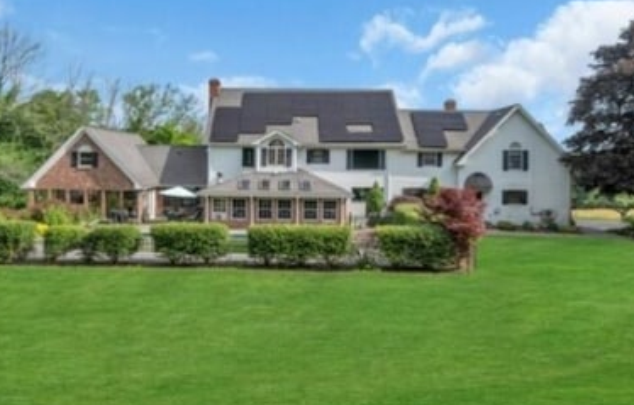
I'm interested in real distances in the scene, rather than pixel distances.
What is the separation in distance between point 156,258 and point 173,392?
12.2 metres

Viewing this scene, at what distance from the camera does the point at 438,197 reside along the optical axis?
20.0 meters

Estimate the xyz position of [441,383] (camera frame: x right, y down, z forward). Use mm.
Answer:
(1765, 2576, 9618)

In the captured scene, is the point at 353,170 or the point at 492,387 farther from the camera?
the point at 353,170

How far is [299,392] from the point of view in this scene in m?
9.05

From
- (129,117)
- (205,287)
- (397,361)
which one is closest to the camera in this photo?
(397,361)

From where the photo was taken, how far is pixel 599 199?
175 ft

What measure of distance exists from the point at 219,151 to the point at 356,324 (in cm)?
2556

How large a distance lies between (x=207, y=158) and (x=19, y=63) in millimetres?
22276

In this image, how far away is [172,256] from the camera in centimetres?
2002

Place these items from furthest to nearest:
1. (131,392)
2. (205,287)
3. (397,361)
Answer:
(205,287) > (397,361) > (131,392)

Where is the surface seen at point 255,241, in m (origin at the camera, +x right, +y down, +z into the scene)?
(-1.92, 1.18, 19.89)

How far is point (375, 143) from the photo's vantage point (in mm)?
38057

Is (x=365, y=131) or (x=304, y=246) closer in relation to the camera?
(x=304, y=246)

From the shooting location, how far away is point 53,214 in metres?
29.9

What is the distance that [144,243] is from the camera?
21.7 meters

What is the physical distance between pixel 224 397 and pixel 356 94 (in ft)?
111

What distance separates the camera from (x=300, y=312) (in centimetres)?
1451

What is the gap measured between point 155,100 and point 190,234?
4544 cm

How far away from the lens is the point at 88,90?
181 ft

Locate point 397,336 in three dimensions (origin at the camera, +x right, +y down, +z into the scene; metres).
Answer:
(1.51, 2.52, 12.61)

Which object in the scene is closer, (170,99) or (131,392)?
(131,392)

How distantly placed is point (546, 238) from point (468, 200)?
481 inches
